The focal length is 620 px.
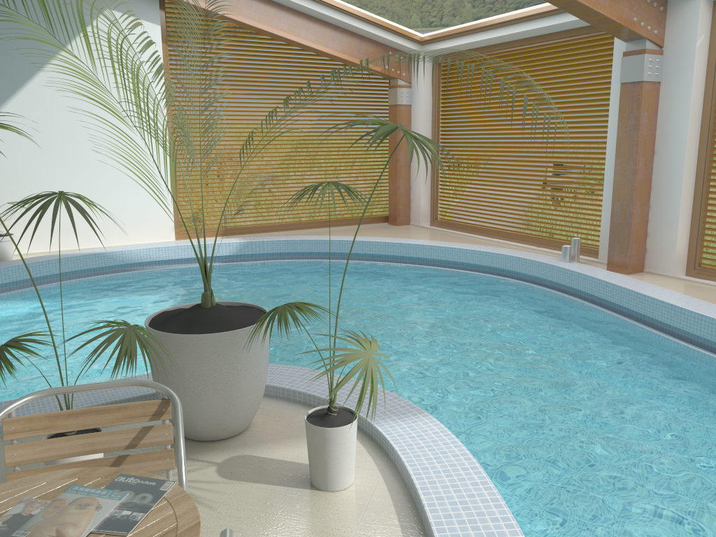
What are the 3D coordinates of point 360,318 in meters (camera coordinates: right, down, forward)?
(0.03, 0.53, 6.52)

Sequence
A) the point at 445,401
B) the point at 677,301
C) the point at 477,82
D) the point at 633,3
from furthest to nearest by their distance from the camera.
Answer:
the point at 477,82 → the point at 633,3 → the point at 677,301 → the point at 445,401

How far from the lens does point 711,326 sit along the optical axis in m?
5.31

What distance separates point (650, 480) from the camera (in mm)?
3400

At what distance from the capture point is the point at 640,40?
22.5 ft

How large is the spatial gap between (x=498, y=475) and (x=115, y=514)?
8.15 feet

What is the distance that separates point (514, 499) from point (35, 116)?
8291 millimetres

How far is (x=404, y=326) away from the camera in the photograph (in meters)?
6.22

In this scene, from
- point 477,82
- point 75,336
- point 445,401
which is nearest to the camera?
point 75,336

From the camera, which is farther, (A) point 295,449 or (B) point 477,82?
(B) point 477,82

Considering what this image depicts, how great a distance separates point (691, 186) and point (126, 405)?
676 centimetres

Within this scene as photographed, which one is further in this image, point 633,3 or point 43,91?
point 43,91

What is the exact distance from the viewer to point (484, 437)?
391 centimetres

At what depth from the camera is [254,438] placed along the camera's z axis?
11.0ft

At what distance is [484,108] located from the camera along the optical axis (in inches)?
404

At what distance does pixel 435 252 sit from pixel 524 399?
4.68 metres

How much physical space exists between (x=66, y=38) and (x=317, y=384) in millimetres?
7284

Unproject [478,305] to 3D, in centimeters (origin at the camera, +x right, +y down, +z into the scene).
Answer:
(136, 41, 700)

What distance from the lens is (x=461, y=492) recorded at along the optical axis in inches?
106

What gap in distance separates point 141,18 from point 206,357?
766 centimetres

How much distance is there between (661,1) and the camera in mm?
6780

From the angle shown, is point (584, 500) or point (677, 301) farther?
point (677, 301)

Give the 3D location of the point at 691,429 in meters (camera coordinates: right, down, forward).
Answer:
(2.15, 1.04, 3.99)
